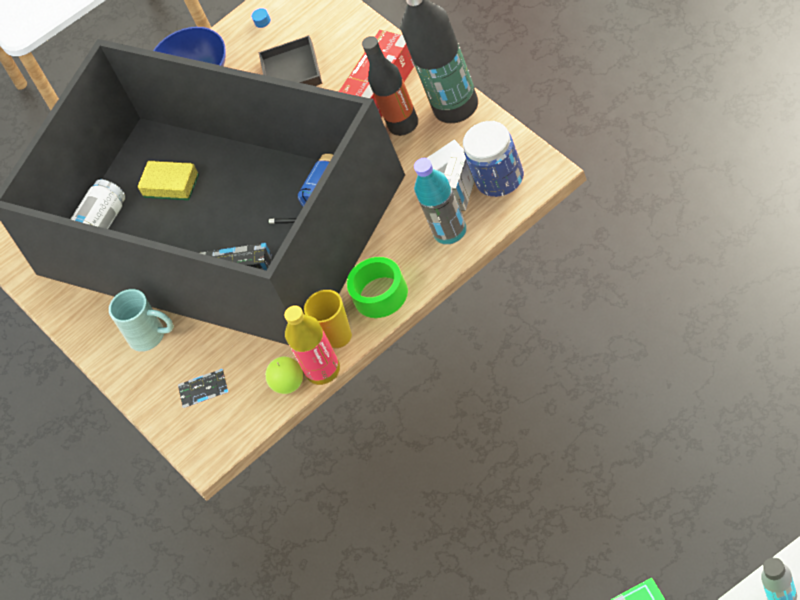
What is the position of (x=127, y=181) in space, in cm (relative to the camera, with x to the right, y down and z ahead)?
(-51.8, -22.5, 446.0)

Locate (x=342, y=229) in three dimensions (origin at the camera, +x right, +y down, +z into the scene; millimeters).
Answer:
(-101, -124, 4129)

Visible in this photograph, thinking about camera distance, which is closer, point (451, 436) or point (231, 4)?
point (451, 436)

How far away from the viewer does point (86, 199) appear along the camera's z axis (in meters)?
4.370

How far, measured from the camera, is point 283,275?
156.88 inches

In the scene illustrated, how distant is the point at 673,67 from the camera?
5099 mm

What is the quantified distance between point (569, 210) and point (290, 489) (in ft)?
2.761

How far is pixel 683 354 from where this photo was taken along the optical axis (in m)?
4.667

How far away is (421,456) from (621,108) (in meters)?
0.928

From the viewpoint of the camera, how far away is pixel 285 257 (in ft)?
13.047

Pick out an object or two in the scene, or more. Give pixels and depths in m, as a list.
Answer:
- mug [138, 320]: 4.147 m

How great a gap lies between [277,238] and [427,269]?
306 mm

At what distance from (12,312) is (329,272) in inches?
51.29

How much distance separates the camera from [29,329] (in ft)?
16.914

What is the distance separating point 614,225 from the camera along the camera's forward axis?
4895 millimetres

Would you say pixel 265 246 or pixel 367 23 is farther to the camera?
pixel 367 23

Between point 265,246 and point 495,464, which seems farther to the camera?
point 495,464

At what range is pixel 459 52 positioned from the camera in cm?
422.8
